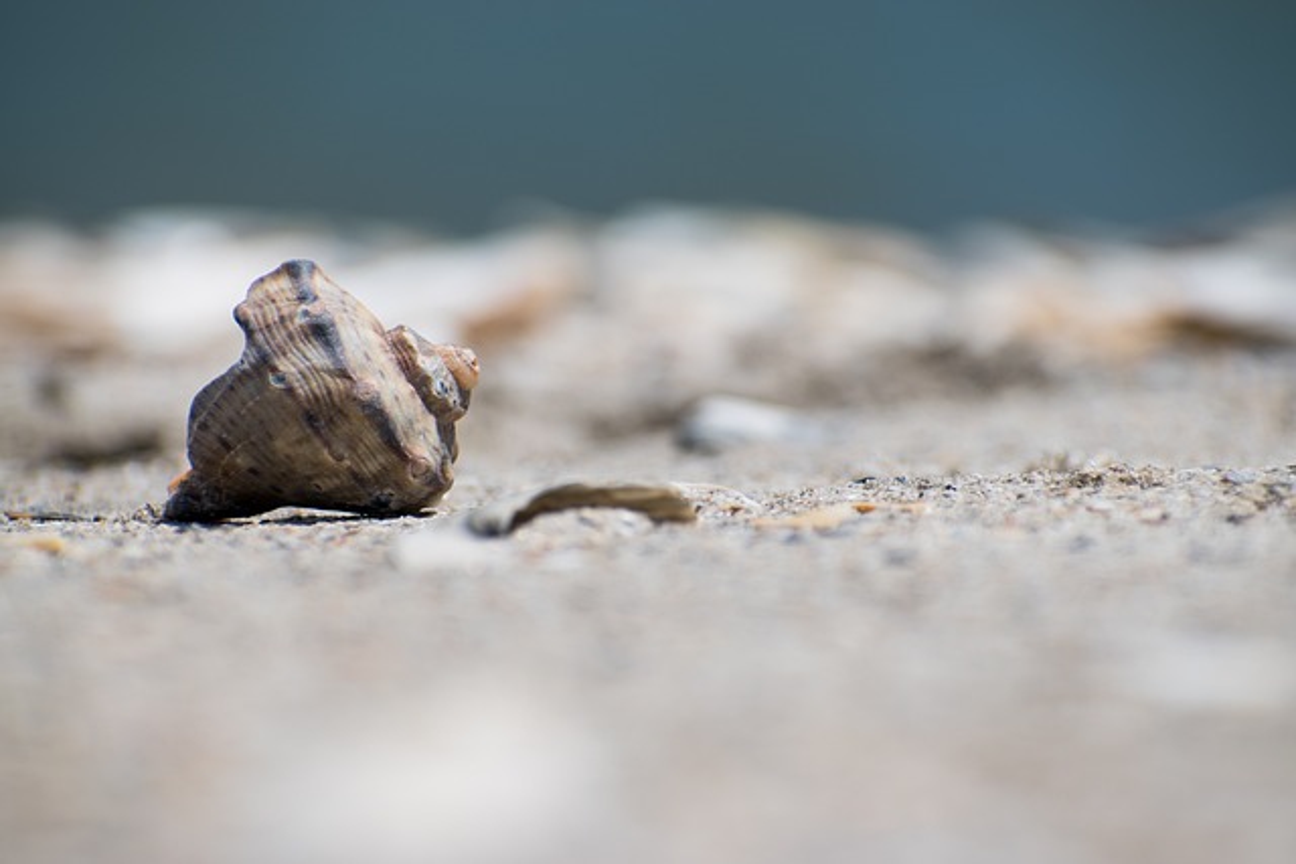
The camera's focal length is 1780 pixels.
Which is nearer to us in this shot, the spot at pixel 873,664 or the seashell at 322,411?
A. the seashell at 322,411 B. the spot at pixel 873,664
B
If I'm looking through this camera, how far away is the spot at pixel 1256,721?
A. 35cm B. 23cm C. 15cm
B
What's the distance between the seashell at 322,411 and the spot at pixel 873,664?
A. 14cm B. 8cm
A
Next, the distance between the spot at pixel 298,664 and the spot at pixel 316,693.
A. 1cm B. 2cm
A
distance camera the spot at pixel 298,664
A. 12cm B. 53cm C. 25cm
C
